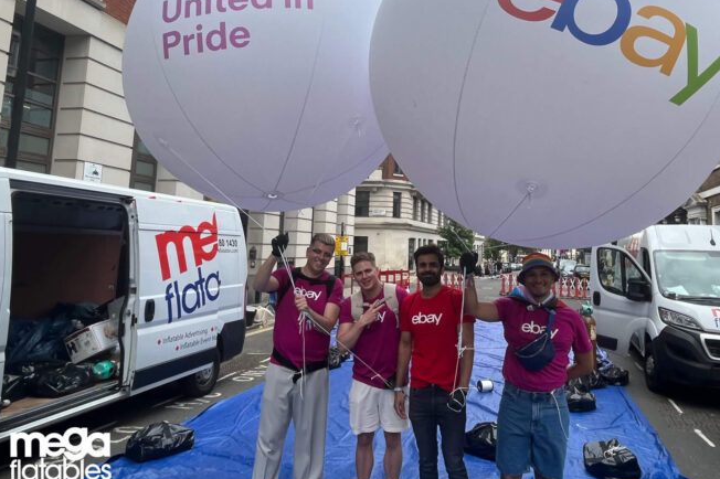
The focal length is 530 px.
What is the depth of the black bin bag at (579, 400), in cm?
594.9
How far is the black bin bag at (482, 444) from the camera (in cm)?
450.4
